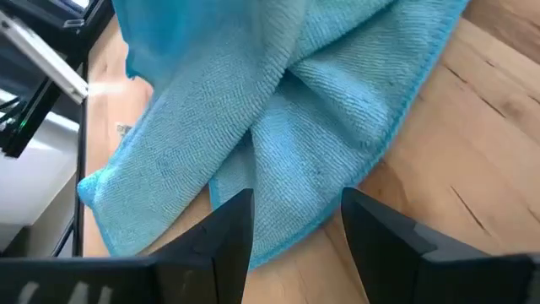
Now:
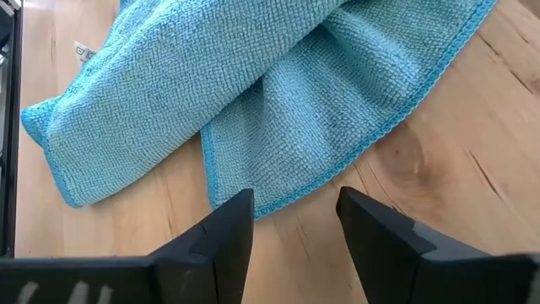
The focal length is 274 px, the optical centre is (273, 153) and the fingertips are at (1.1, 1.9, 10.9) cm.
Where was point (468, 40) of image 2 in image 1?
[430, 72]
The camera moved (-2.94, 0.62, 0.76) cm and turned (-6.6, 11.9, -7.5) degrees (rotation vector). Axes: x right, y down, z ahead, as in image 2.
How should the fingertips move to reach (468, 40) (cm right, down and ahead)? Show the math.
Same point in image 1: (430, 72)
Lens distortion: small
With the camera's turn undone = (430, 72) rotated by (6.6, -11.9, 7.5) degrees = (376, 63)
Shift in x = 376 - 468 = -92 px
Pixels from centre = 376 - 273 = 103 px
Depth = (focal length × move right - pixels from centre × move ahead) / shift = (274 × (-2.94) - 103 × 0.76) / (-92) = (-805.56 - 78.28) / (-92) = -883.84 / (-92) = 9.6 cm
Right of the camera ≈ 7.0 cm
Down from the camera ≈ -4.0 cm
From the fingertips = (right, down, depth) - fingertips = (7.0, -4.0, 9.6) - (1.1, 1.9, 10.9) = (5.9, -5.9, -1.3) cm
Between the fingers? no
